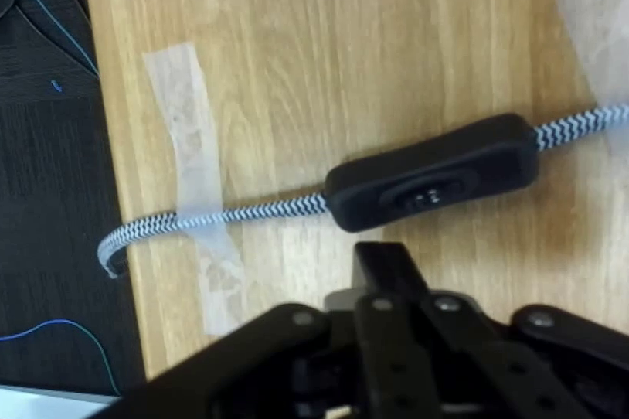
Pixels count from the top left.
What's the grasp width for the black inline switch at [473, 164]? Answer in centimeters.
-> 1.9 centimeters
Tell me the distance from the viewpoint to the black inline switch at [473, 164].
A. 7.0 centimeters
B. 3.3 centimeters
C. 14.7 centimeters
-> C. 14.7 centimeters
